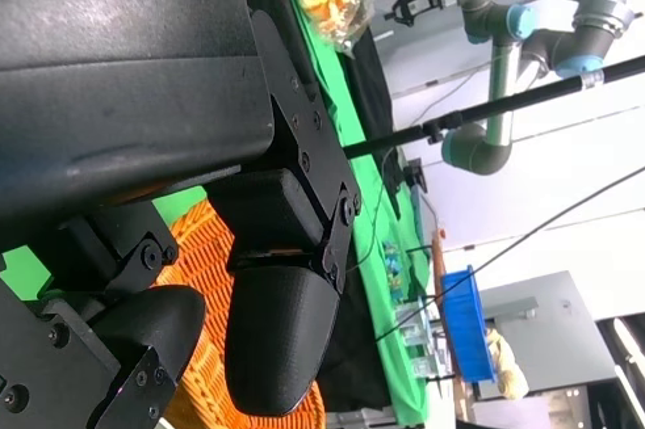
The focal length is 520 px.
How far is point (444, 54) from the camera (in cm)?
177.3
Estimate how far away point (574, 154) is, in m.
1.972
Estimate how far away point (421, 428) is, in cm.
123.4
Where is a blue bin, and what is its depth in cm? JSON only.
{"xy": [463, 303], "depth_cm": 116.5}
